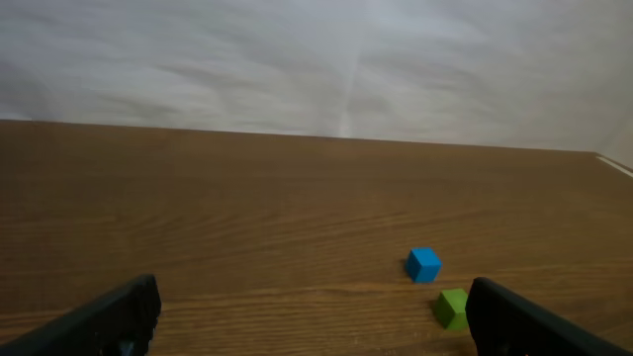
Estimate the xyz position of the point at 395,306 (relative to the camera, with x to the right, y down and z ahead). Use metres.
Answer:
(0.088, 0.130, 0.327)

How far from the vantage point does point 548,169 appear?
2.432 ft

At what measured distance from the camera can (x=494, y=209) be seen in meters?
0.533

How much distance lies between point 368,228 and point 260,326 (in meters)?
0.202

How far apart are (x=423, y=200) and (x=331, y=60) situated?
30.4 cm

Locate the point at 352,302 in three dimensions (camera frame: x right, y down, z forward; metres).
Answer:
(0.044, 0.124, 0.322)

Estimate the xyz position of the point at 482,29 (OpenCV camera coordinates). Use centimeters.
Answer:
(34.3, -29.7, 63.0)

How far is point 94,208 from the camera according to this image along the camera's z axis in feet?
1.247

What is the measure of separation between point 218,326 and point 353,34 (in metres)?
0.522

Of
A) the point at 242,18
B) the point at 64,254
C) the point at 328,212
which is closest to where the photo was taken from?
the point at 64,254

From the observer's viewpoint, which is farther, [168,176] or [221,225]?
[168,176]

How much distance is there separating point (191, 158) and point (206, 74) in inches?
6.22

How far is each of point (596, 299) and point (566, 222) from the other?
187 millimetres

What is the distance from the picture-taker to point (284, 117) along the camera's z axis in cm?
64.1

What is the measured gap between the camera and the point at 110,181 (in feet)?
1.408

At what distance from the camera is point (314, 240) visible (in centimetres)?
39.3

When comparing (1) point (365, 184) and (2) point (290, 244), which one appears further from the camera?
(1) point (365, 184)

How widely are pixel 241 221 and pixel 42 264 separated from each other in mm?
199

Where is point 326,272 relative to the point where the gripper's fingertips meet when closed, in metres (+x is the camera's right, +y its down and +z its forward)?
(0.019, 0.067, 0.255)

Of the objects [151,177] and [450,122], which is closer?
[151,177]

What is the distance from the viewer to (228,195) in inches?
17.55

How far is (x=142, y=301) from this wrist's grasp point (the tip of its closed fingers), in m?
0.048

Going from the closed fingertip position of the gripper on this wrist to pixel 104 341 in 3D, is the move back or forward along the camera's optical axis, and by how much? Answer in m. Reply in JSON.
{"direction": "back", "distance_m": 0.021}

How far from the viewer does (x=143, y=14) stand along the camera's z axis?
490 mm

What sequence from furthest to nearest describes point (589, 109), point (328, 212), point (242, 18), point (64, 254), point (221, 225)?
point (589, 109)
point (242, 18)
point (328, 212)
point (221, 225)
point (64, 254)

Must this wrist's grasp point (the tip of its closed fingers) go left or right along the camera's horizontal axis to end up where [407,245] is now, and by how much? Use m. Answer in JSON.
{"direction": "right", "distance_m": 0.127}

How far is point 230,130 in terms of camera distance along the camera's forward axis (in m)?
0.630
